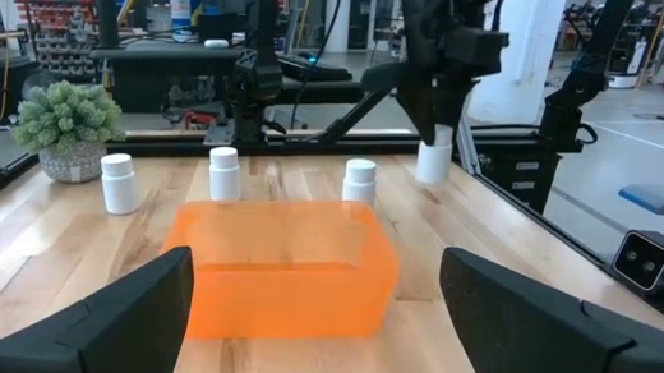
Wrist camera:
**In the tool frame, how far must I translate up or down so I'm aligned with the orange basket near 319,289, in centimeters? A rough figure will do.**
It's 13 cm down.

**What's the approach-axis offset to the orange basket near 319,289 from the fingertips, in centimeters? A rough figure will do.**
Around 18 cm forward.

